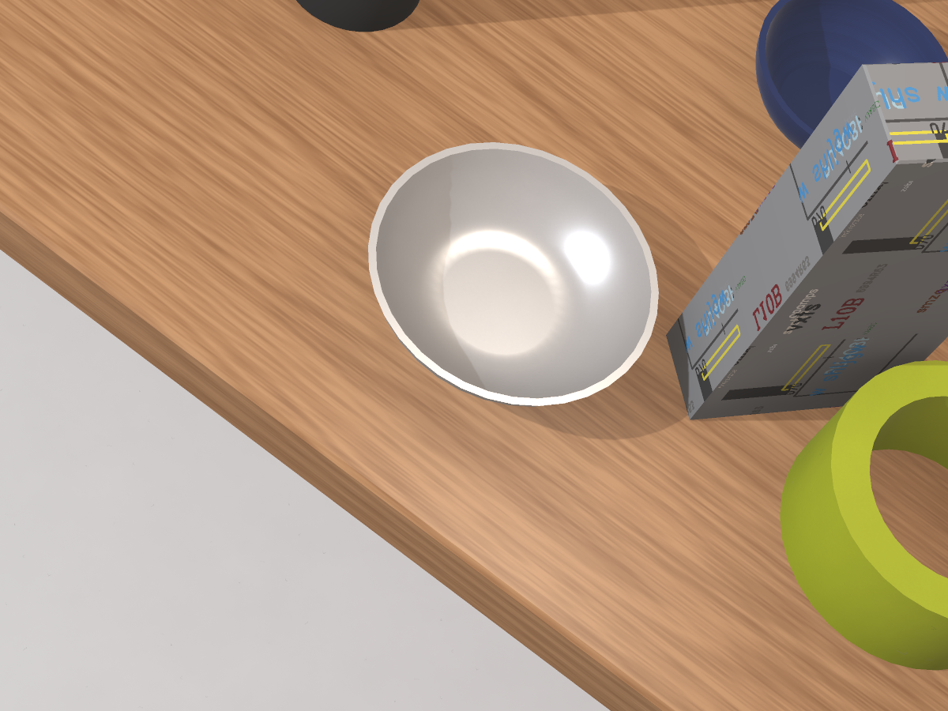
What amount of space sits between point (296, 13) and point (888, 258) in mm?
274

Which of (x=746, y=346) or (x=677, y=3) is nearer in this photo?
(x=746, y=346)

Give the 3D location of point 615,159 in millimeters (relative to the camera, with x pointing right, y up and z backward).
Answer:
(58, 81, -830)

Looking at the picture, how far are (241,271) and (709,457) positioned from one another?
0.192 meters

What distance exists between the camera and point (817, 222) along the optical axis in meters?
0.674

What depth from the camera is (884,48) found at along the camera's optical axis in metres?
0.874

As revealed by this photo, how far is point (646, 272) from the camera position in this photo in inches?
30.45

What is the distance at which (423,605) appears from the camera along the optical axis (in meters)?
1.647

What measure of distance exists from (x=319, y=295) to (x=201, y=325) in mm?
47

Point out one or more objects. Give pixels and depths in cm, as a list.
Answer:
- box (831, 260): 67.6 cm

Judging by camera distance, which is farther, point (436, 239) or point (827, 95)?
point (827, 95)

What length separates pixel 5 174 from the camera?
2.474ft

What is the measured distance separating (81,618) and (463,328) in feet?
2.885

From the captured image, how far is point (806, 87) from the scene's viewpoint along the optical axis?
0.869 metres

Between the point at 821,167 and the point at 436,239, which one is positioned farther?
the point at 436,239

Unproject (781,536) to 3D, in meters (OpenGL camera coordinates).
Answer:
(0.117, -0.069, -0.768)

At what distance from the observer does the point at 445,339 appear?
2.511 feet

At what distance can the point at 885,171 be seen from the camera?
2.065 feet
